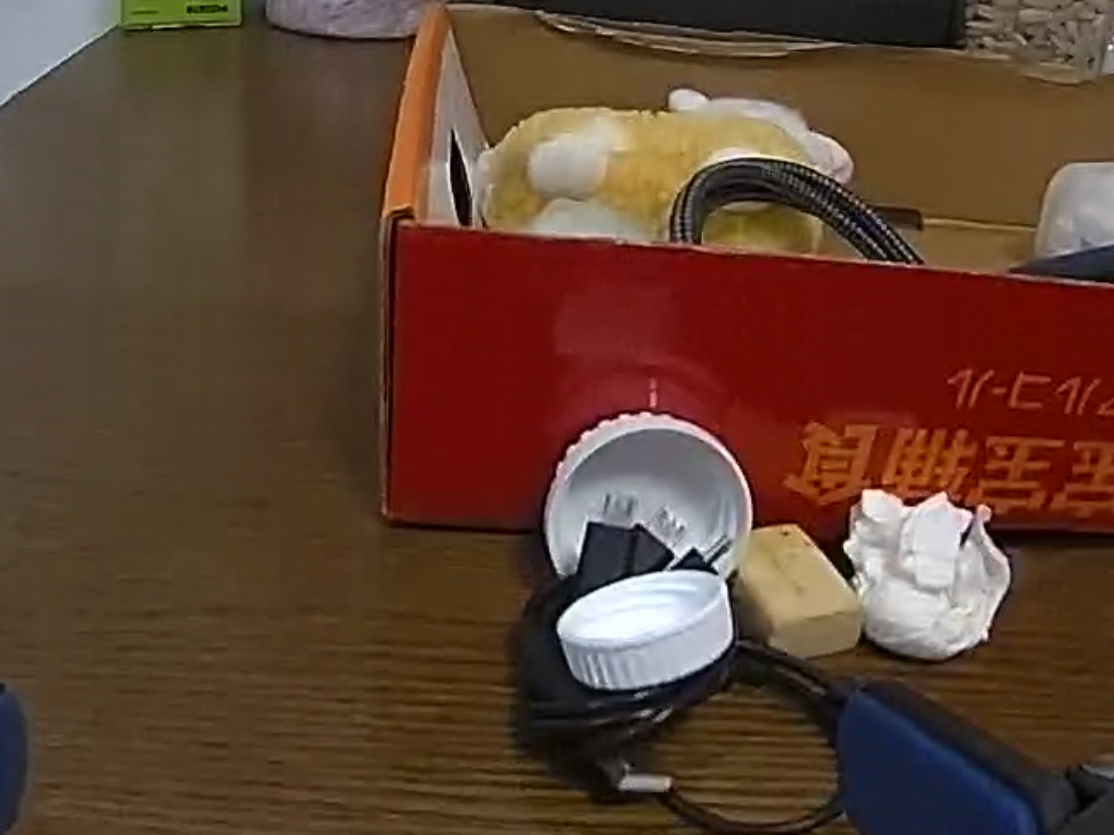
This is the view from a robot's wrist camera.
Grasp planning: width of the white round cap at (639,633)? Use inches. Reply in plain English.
Close to 1.2 inches.
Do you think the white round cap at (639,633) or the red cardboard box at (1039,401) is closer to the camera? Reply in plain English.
Pretty sure it's the white round cap.
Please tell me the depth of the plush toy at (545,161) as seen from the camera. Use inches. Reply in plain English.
Depth: 14.4 inches.
